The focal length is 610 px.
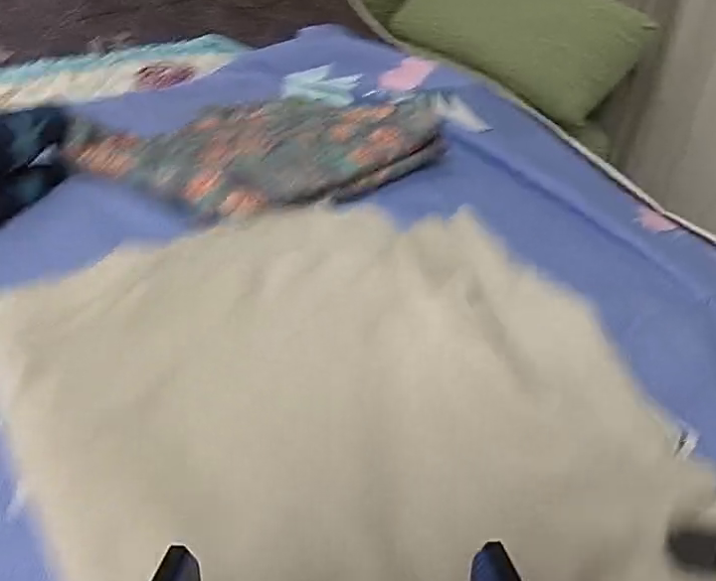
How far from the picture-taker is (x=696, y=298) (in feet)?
1.312

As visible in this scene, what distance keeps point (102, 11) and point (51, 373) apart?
0.884 m

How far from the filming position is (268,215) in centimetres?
34.2

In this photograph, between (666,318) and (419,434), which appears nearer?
(419,434)

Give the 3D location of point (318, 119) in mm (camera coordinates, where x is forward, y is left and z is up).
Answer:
(469, 30, 135)

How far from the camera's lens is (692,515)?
20.9 cm

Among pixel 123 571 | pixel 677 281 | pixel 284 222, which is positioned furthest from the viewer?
pixel 677 281

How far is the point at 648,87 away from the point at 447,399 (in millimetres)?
1187

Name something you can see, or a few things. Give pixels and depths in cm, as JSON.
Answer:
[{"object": "beige garment", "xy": [347, 472], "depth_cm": 22.2}]

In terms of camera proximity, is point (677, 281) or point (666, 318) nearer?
point (666, 318)

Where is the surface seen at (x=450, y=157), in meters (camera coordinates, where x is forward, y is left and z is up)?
(0.517, -0.079, 0.116)

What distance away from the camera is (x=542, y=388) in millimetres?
256

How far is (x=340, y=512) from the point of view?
0.682 feet

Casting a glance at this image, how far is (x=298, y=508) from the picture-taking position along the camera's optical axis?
0.679ft

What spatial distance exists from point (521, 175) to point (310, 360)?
0.325 meters

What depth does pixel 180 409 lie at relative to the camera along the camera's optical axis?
234mm

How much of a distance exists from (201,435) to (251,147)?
0.243 meters

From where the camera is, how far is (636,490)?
21.8 cm
